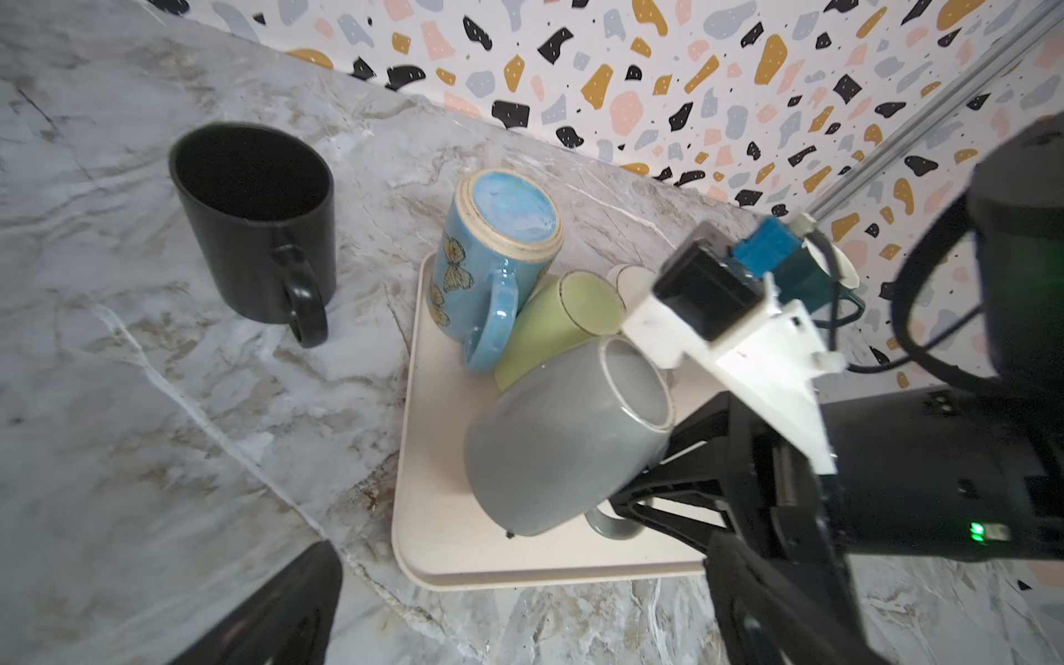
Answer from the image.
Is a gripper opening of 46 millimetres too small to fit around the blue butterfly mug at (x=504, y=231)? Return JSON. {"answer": true}
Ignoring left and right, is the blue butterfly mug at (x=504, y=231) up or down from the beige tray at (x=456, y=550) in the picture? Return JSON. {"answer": "up"}
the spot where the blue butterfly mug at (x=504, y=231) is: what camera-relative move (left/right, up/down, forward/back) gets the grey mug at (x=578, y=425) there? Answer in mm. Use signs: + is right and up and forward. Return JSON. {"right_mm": -37, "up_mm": 103, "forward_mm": 78}
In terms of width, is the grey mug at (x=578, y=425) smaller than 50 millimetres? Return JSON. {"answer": false}
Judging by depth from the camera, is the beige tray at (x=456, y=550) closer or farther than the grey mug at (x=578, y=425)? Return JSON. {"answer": "farther"}
